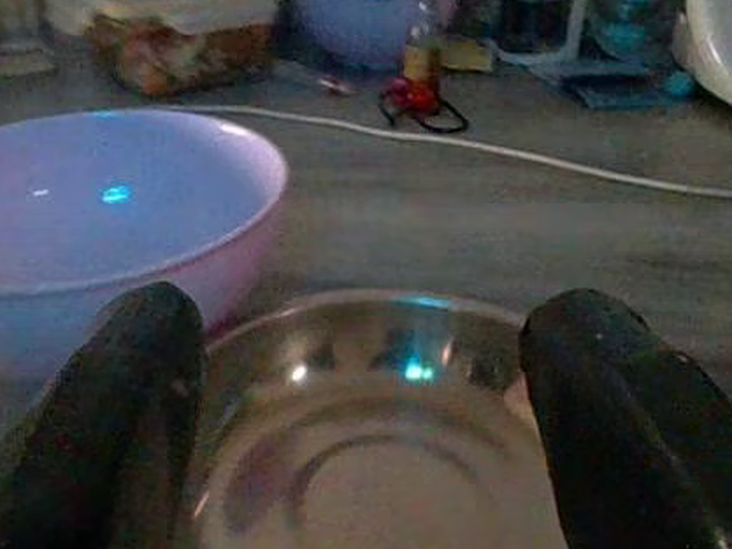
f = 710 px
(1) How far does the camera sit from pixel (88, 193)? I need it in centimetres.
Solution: 27.9
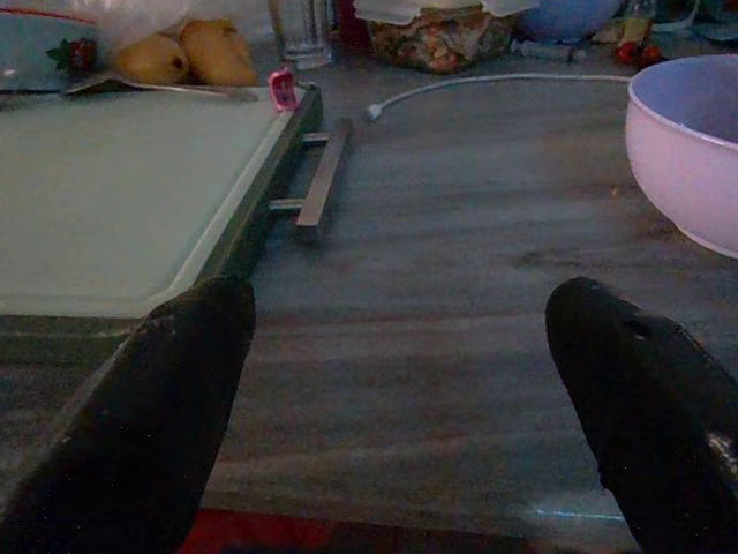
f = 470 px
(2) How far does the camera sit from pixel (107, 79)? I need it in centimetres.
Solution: 36.4
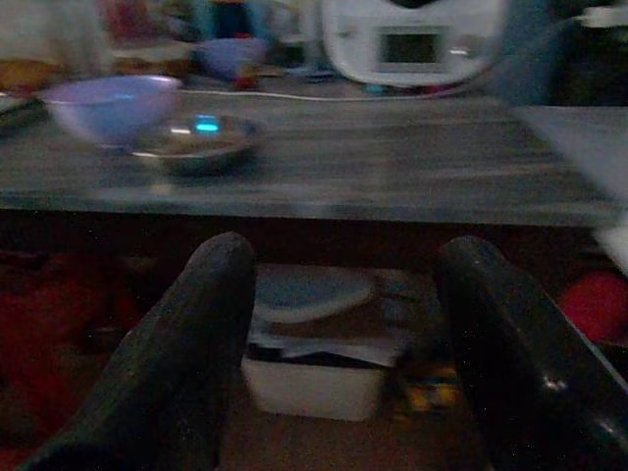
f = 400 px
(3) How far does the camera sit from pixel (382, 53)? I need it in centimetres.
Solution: 63.2
